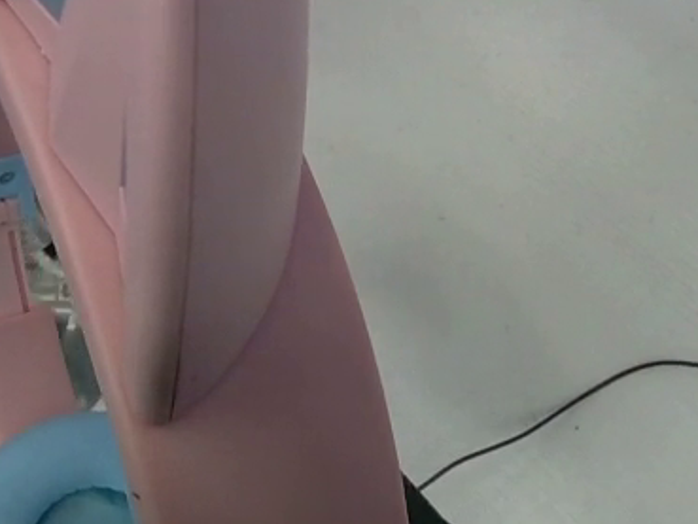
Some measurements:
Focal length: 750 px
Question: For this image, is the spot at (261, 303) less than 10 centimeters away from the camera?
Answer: yep

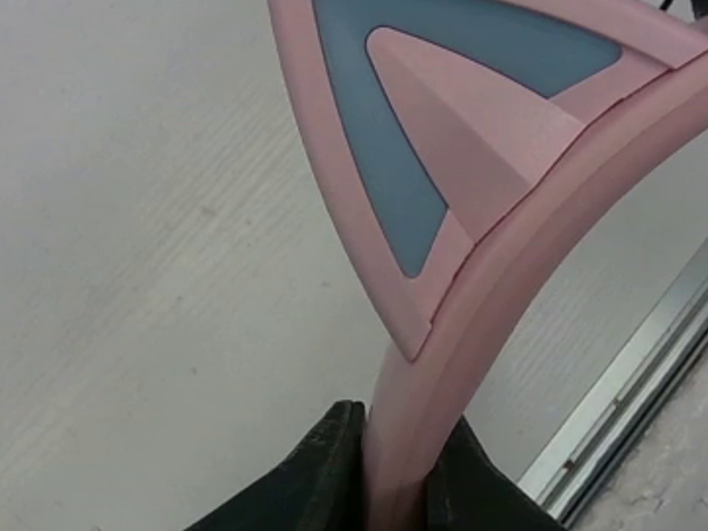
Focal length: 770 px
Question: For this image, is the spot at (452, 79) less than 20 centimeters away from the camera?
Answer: yep

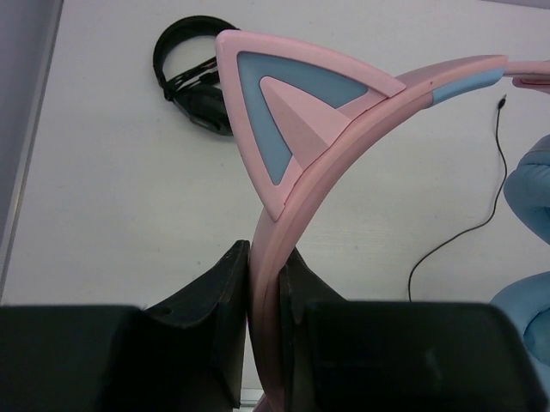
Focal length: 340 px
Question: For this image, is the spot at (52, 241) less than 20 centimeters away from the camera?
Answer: nope

